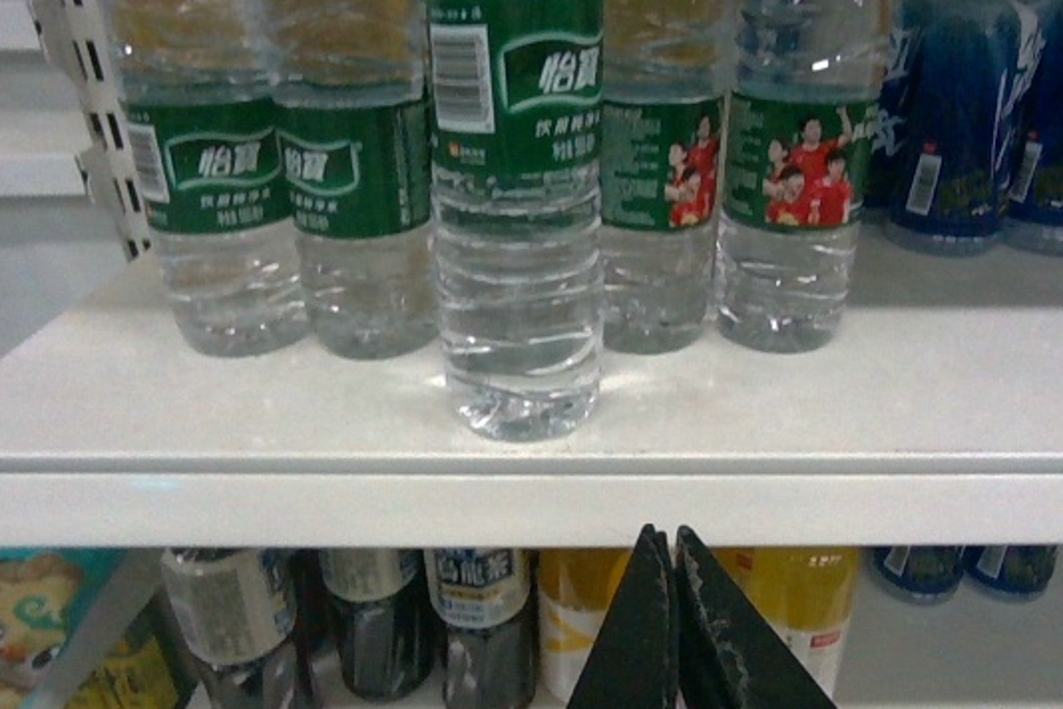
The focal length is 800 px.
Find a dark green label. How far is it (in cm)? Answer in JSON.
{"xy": [355, 160], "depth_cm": 31.8}
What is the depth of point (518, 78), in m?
0.24
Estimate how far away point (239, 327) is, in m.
0.36
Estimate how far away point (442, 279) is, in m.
0.29
